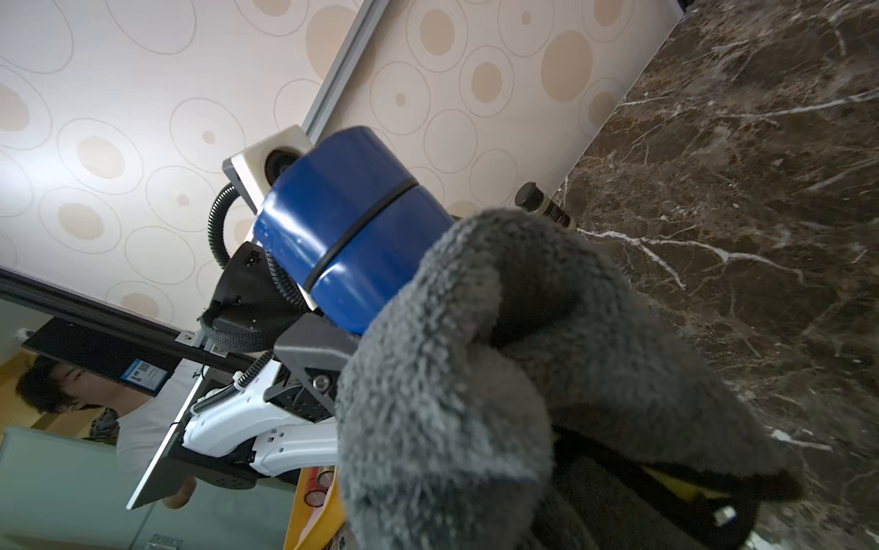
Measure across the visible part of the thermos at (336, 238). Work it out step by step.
Physical span ≈ 5.4 cm
Edge pixels: (294, 279), (408, 171)
Apparent span = sqrt((408 - 294)^2 + (279 - 171)^2) = 157 px
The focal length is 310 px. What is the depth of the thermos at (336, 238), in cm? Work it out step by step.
Distance from the camera = focal length * physical span / apparent span = 310 * 5.4 / 157 = 10.7 cm
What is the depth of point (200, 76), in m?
0.46
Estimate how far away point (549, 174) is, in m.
0.64
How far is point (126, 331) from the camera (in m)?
0.56
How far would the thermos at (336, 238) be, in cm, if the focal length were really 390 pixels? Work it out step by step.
Distance from the camera = focal length * physical span / apparent span = 390 * 5.4 / 157 = 13.4 cm
